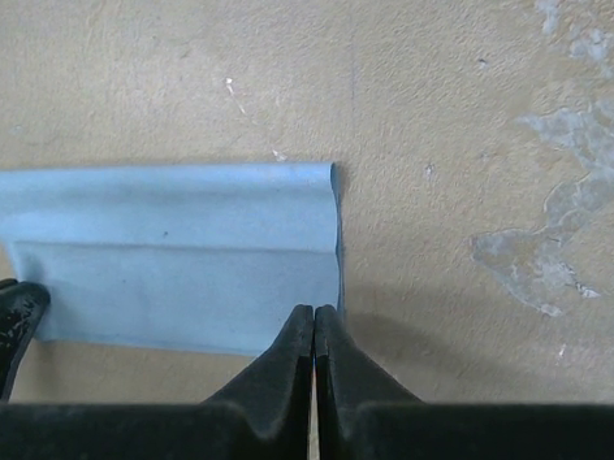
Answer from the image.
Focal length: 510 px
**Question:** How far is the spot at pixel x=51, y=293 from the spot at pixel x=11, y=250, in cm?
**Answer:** 2.3 cm

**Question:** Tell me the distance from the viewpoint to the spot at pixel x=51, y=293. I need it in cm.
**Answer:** 19.9 cm

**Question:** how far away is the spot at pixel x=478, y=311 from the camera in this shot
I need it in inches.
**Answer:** 6.0 in

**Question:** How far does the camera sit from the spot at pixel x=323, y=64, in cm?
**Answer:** 15.2 cm

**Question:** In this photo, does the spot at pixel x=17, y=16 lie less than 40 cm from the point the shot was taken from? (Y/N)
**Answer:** Y

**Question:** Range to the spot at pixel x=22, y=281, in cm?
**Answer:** 20.2 cm

